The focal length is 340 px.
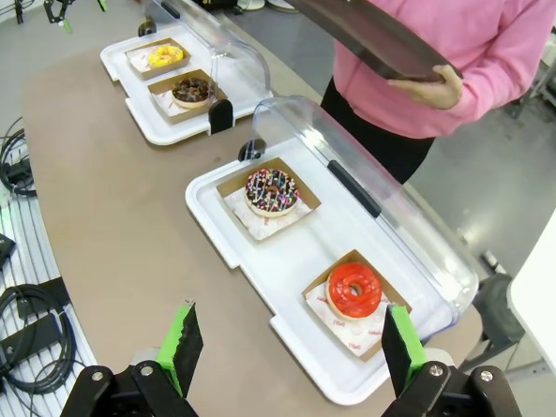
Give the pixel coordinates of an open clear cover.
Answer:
(378, 175)

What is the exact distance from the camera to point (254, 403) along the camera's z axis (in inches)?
16.89

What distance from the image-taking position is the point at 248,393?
0.44 meters

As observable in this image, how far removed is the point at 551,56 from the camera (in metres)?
3.19

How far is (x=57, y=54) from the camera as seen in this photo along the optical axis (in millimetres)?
2131

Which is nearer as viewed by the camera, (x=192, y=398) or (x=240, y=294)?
(x=192, y=398)

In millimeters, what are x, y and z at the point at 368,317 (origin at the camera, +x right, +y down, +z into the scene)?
(147, 176, 518)

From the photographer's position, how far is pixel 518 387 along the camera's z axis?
1.31m

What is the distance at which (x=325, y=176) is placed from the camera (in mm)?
671

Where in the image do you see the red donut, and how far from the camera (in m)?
[354,290], 0.520 m

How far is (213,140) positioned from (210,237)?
0.24 meters

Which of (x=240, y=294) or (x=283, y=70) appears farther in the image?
(x=283, y=70)

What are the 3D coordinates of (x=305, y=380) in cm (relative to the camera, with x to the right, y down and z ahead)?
(4.0, 25.5, 45.8)

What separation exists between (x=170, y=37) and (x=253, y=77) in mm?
336

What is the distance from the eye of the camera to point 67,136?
2.100 ft

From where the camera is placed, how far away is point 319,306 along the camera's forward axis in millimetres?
516

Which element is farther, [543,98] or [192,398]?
[543,98]

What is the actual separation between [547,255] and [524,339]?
114.2 centimetres

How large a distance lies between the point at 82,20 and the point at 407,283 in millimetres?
3411
